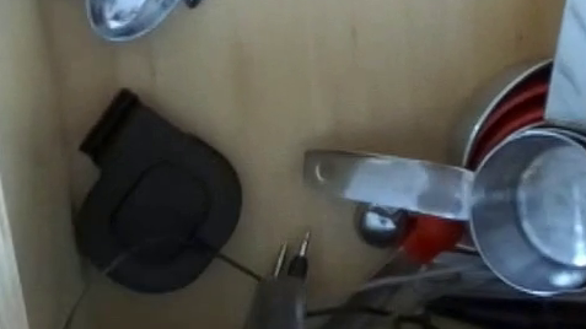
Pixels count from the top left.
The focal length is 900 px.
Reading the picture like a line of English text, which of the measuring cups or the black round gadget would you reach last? the measuring cups
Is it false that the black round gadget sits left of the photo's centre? no
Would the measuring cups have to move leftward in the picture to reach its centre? yes
